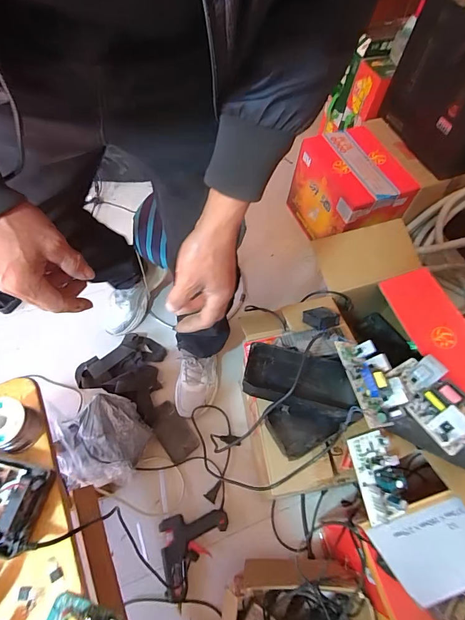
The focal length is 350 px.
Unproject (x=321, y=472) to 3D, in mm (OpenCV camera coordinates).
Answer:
(158, 288, 626)

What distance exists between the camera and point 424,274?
865 millimetres

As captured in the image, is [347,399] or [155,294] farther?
[155,294]

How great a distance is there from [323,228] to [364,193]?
0.622 feet

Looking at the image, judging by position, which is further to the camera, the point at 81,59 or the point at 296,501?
the point at 296,501

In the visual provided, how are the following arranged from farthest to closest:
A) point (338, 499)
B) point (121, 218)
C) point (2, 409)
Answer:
point (121, 218), point (338, 499), point (2, 409)

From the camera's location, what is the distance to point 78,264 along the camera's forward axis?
0.377 m

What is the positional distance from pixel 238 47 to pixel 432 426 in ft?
2.076

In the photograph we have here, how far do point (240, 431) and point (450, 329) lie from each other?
582 mm

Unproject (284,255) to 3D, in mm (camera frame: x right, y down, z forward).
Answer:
(185, -193, 1244)

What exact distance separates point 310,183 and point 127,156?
2.244 feet

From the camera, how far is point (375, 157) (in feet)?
3.620

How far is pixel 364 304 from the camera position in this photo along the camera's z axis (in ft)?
3.161

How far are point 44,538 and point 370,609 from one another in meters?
0.591

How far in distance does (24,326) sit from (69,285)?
2.500 ft

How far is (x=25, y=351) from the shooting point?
3.340 ft

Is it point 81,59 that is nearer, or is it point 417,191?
point 81,59

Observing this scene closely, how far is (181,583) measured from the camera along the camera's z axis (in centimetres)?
76.1

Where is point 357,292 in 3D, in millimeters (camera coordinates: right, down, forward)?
(329, -46, 922)

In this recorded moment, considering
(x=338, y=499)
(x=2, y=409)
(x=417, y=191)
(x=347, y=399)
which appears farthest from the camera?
(x=417, y=191)

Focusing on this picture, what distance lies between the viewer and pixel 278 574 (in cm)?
65.2

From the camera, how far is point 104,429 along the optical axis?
2.736 feet

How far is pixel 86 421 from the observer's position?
843 millimetres
